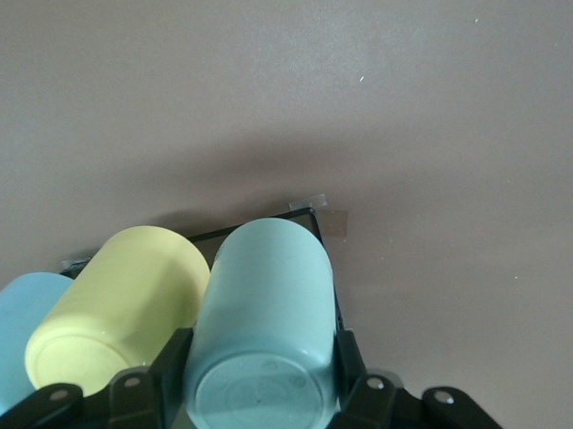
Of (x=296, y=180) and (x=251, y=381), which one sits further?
(x=296, y=180)

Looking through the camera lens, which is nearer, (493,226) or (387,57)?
(387,57)

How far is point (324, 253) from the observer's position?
20.8 centimetres

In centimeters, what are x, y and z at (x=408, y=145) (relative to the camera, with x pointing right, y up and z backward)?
(9.6, 5.5, -28.4)

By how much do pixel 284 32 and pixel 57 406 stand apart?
25.4cm

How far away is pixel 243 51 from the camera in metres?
0.267

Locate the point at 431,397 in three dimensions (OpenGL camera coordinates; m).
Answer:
(0.042, -0.053, -0.104)

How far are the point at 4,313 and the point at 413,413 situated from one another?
20.6 cm

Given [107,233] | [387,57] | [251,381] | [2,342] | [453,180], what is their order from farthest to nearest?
[107,233] → [453,180] → [387,57] → [2,342] → [251,381]

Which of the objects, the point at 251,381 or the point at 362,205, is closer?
the point at 251,381

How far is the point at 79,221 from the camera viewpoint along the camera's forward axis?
1.014 feet

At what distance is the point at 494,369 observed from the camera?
34.4 centimetres

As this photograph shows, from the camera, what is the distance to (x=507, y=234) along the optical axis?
0.304m

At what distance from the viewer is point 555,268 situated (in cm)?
31.2

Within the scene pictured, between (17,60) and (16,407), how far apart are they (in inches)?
10.69

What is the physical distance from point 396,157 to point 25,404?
10.40 inches

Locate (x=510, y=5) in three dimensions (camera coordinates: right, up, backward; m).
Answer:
(0.159, 0.149, -0.254)

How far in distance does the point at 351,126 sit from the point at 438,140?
0.069m

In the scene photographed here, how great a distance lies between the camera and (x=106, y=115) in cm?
28.3

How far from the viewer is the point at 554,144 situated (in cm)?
28.1

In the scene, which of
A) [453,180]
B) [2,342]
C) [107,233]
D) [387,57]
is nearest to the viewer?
[2,342]

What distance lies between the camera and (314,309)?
0.498 ft

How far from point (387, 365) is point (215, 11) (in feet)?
1.105
